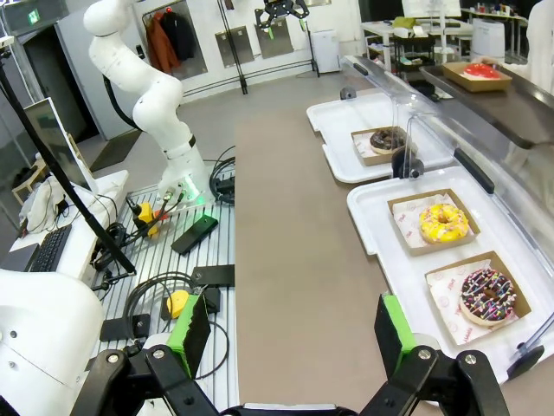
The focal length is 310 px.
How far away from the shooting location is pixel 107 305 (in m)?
0.77

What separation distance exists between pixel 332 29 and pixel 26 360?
417.4 cm

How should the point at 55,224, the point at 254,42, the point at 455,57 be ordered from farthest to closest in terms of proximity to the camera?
the point at 254,42 → the point at 455,57 → the point at 55,224

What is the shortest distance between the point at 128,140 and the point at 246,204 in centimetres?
367.0

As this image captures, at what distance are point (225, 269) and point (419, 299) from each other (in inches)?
18.90

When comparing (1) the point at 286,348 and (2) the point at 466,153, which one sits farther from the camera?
(1) the point at 286,348

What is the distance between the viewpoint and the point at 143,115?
0.80 metres

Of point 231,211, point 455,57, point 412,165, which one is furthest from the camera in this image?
point 455,57

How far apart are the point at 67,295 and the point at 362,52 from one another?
13.849 feet

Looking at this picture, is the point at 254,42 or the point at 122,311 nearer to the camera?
the point at 122,311

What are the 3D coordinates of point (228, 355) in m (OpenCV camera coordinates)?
(-0.102, 0.291, 0.595)

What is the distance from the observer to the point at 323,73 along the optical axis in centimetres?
374.6

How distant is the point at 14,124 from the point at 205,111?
7.348 feet

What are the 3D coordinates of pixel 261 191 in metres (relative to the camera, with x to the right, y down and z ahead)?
(-0.038, -0.054, 0.752)

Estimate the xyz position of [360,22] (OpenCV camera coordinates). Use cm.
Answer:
(105.6, -243.3, 338.1)

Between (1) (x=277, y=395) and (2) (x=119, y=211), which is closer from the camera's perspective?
(1) (x=277, y=395)

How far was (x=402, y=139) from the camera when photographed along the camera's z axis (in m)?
0.64

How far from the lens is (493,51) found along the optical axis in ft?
7.56

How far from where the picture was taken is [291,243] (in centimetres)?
60.7

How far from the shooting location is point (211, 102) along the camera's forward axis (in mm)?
3758

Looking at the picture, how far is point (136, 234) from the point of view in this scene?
909mm

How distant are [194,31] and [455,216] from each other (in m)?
3.86

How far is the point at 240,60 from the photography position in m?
3.66
